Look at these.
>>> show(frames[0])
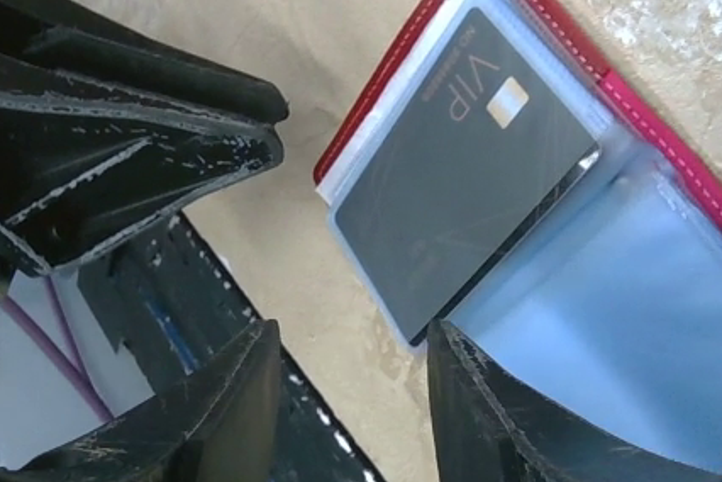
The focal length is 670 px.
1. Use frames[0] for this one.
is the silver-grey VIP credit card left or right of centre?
right
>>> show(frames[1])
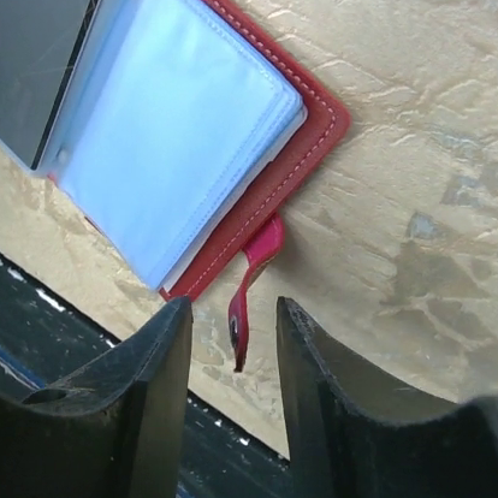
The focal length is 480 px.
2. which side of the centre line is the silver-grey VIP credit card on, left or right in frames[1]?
left
